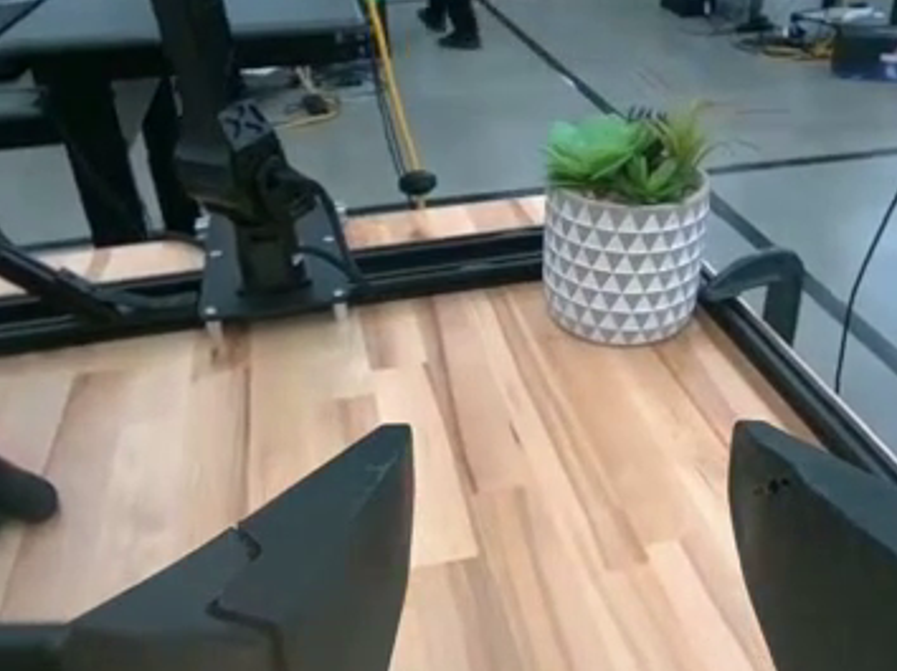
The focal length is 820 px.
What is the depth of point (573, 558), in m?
0.487
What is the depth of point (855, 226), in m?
2.785
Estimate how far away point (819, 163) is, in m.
3.268
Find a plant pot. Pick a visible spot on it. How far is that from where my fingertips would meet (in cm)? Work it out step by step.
Where the fingertips would meet: pixel (579, 457), depth ≈ 10.9 cm
Plant pot: pixel (622, 249), depth ≈ 62.7 cm
Ahead = object depth − fingertip depth = 62.7 − 10.9 = 51.8 cm
Right of the fingertips ≈ 8.2 cm
Down from the fingertips ≈ -7.1 cm
Straight-line distance = √(ahead² + right² + down²) = √(51.8² + 8.2² + (-7.1)²) = 52.9 cm
